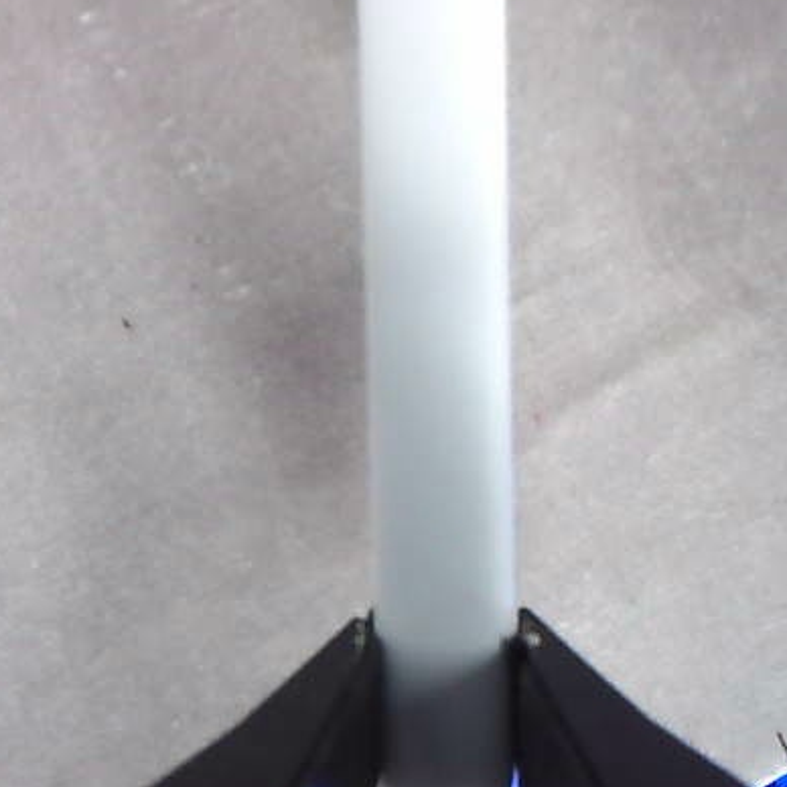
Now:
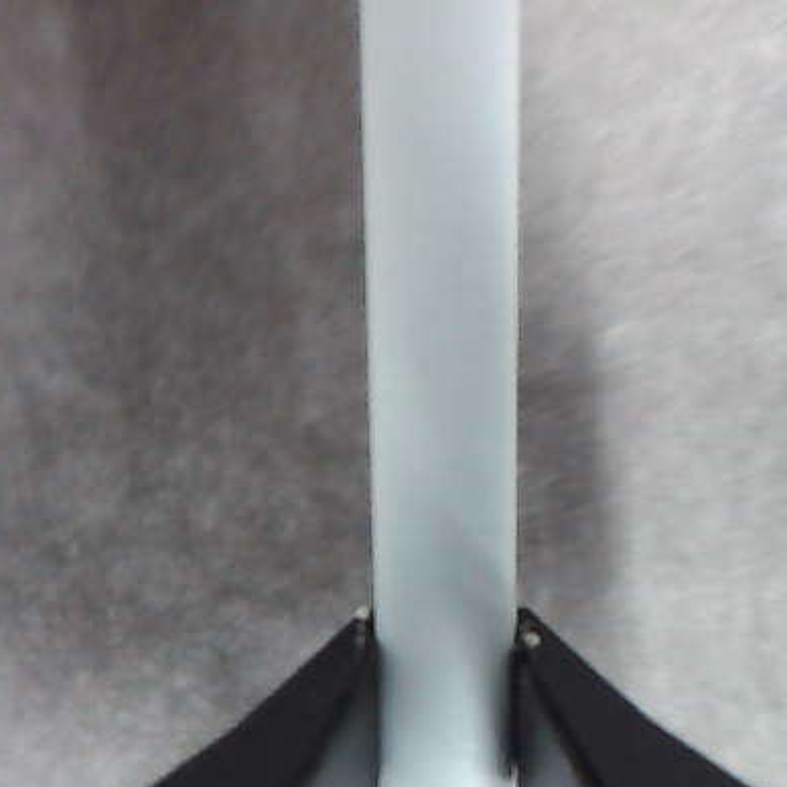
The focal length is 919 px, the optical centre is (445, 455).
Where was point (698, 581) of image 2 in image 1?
[616, 224]
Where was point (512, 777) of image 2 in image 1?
moved
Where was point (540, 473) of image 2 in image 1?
[533, 198]
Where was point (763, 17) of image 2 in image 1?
[580, 5]
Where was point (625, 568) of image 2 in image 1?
[581, 226]
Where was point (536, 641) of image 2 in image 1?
on the gripper
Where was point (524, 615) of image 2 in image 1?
on the gripper
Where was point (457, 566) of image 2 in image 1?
moved
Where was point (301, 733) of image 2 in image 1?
on the gripper
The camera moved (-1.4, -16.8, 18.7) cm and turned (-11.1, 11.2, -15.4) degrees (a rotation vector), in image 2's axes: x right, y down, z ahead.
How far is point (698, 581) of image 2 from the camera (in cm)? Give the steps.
In image 1: (616, 224)
Lens distortion: small
Without the rotation = (616, 224) rotated by (11.1, -11.2, 15.4) degrees = (523, 66)
Shift in y = 66 - 581 = -515 px
Pixels from centre = 66 - 455 = -389 px
Depth = (focal length * move down - pixels from centre * move ahead) / shift = (919 * (-16.8) - (-389) * 18.7) / (-515) = (-15439.2 - (-7274.3)) / (-515) = -8164.9 / (-515) = 15.9 cm
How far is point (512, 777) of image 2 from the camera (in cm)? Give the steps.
In image 1: it moved, so can't triangulate
Depth by eye ≈ 11.9 cm
